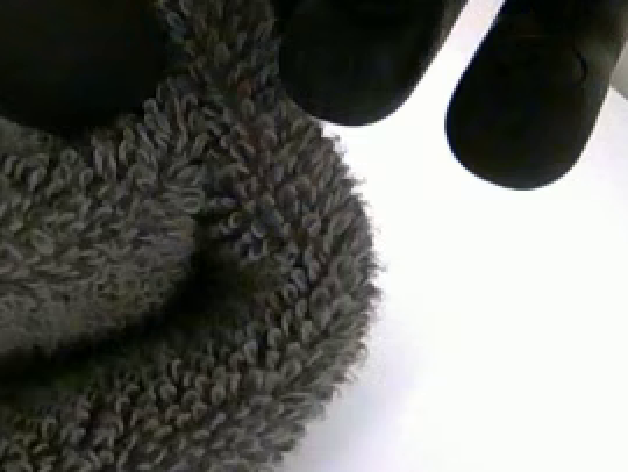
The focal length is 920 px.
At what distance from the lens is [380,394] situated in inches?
13.87

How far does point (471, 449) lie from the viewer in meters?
0.355

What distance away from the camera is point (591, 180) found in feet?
1.690

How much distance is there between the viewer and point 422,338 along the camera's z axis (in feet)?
1.250

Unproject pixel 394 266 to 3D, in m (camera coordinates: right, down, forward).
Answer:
(0.033, 0.013, 0.397)

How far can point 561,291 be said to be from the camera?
0.441 m

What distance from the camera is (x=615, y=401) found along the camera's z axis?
0.409 metres

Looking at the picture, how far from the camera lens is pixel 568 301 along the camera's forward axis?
0.439m

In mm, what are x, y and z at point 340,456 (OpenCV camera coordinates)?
(9, 77, 327)

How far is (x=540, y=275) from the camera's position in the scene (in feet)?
1.450

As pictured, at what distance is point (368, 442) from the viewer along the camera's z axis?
336mm
